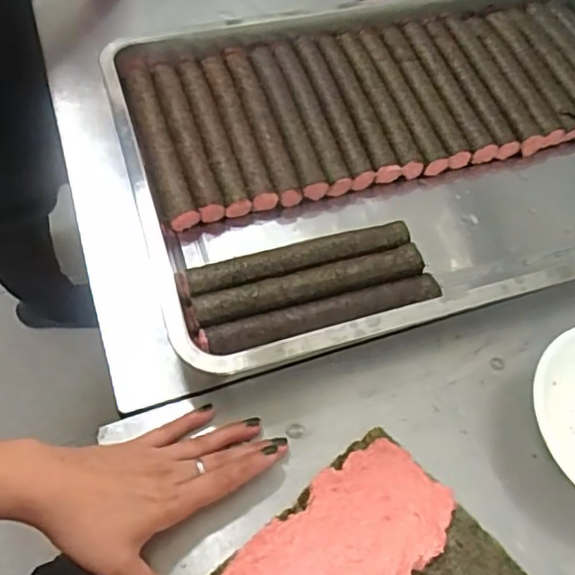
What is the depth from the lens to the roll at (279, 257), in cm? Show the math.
Edge pixels: (178, 286), (409, 231)
Physical size across the line of sight ~ 20.6 cm
Apparent size = sqrt((409 - 178)**2 + (286 - 231)**2) = 237 px
Focal length ~ 600 px
Depth = focal length * physical size / apparent size = 600 * 20.6 / 237 = 52.2 cm
